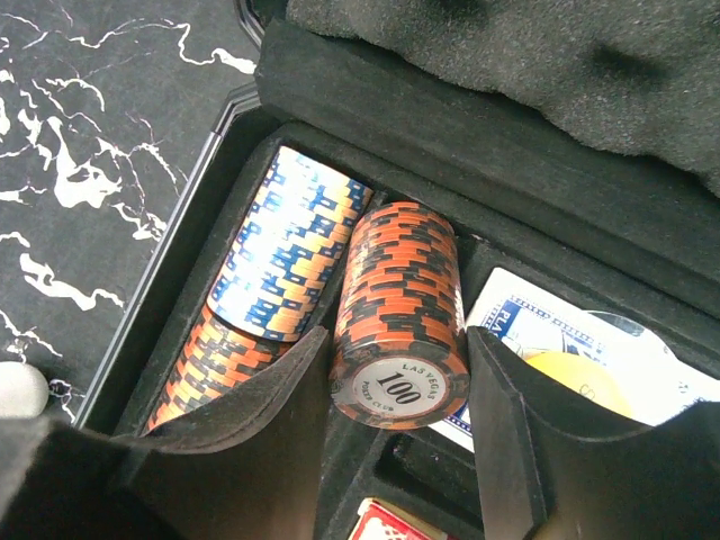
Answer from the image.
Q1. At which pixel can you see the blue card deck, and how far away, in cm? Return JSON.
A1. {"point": [525, 321], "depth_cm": 17.1}

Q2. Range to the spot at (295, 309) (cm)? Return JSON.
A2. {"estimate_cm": 18.5}

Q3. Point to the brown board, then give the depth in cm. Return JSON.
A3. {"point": null, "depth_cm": null}

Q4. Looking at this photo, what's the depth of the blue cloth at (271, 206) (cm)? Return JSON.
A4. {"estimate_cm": null}

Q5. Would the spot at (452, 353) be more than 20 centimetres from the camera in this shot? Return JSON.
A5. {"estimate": false}

